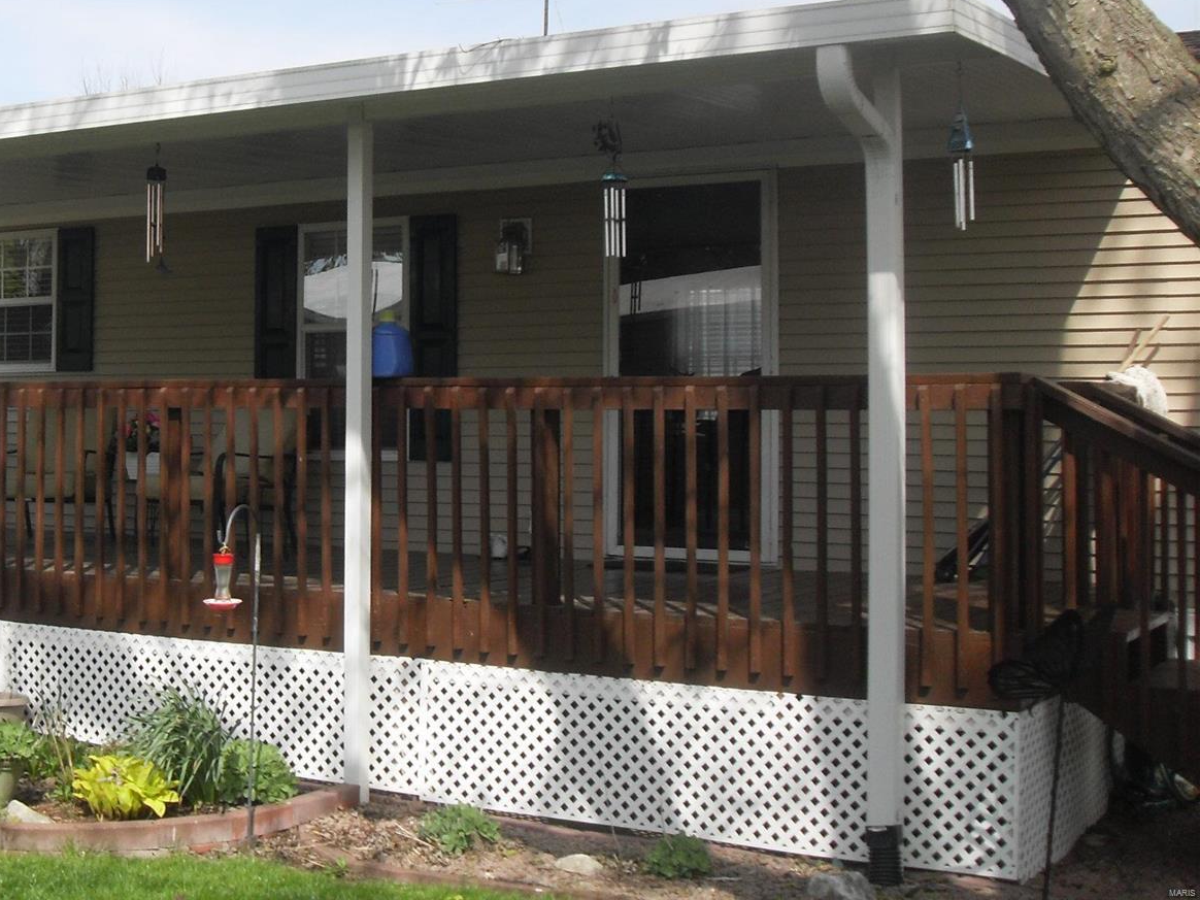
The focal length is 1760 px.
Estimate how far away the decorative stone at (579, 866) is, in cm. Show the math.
Endpoints: (557, 858), (603, 870)
Real span ≈ 17.0 cm
Span in the image = sqrt((603 - 557)^2 + (870 - 858)^2) = 48 px
Distance = focal length * real span / span in the image = 1760 * 17.0 / 48 = 623.3 cm
